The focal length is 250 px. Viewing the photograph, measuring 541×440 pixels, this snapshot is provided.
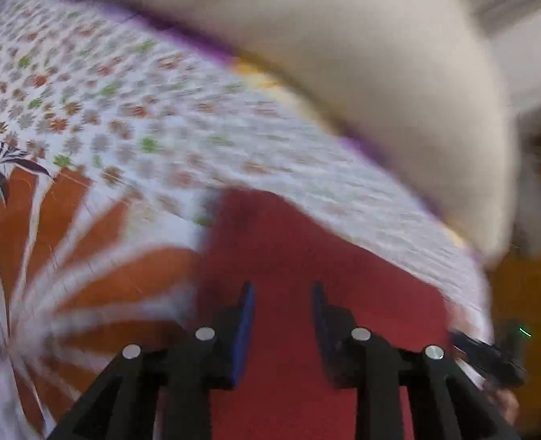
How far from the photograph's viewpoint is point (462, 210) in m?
0.464

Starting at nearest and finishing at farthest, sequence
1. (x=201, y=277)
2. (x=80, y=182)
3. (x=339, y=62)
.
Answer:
(x=80, y=182) < (x=201, y=277) < (x=339, y=62)

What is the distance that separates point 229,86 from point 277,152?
3.13 inches

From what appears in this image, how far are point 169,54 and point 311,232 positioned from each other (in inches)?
8.24

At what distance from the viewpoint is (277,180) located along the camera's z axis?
0.677ft

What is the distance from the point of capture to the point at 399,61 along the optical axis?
8.23 inches

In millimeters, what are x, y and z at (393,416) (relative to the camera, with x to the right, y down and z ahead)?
(29, 48, 40)

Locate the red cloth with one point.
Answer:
(303, 254)

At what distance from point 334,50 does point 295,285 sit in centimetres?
23.7

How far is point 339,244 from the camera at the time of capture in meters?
0.237

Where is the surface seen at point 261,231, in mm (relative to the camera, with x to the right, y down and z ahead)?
(-7, 9, 190)

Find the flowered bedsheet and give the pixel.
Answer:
(95,99)

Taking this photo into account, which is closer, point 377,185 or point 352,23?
point 352,23

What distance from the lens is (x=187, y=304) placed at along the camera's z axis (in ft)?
0.455

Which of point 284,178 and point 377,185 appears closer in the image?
point 284,178

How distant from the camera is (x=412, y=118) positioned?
0.898ft

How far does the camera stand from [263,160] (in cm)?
20.4

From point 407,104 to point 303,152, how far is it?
0.536 feet

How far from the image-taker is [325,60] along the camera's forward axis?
0.730 ft
